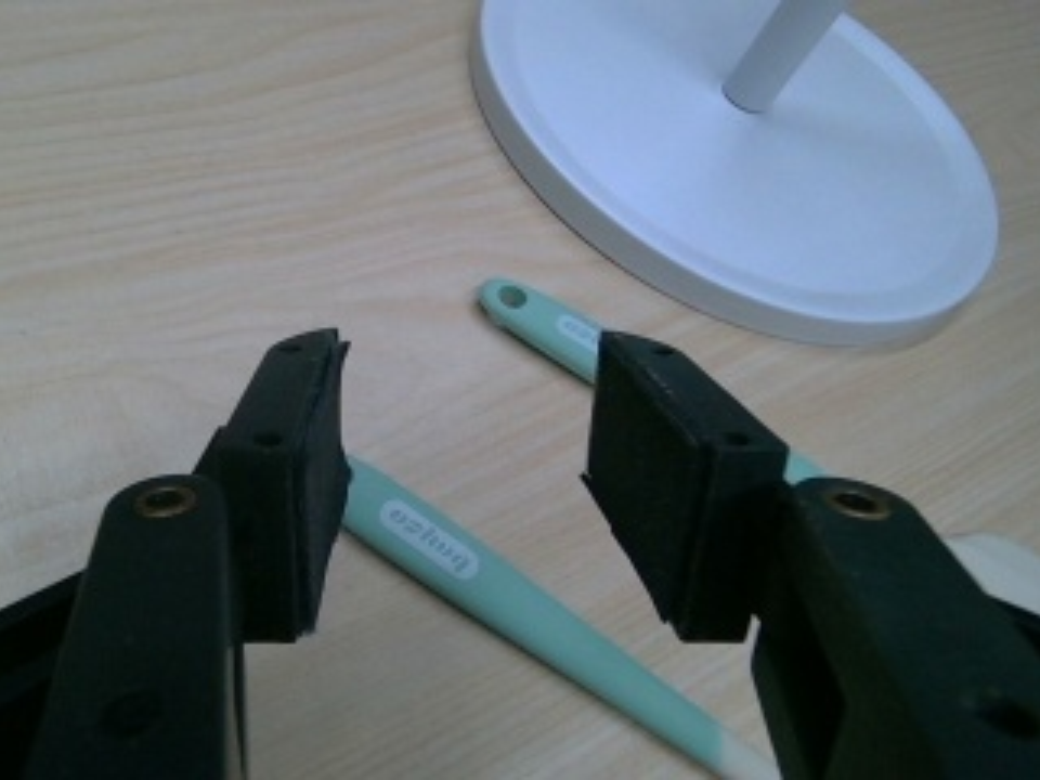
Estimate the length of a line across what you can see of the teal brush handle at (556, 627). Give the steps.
Real size ≈ 1.1 cm
Edge pixels: (537, 654), (567, 612)
Apparent size = √((567 - 537)² + (654 - 612)²) = 52 px
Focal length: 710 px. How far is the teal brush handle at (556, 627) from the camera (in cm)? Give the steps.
Depth = focal length · real size / apparent size = 710 · 1.1 / 52 = 15.0 cm
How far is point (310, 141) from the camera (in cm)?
21.4
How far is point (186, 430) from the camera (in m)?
0.160
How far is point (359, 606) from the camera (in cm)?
14.9
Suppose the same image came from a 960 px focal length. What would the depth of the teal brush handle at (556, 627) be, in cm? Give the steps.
Depth = focal length · real size / apparent size = 960 · 1.1 / 52 = 20.3 cm
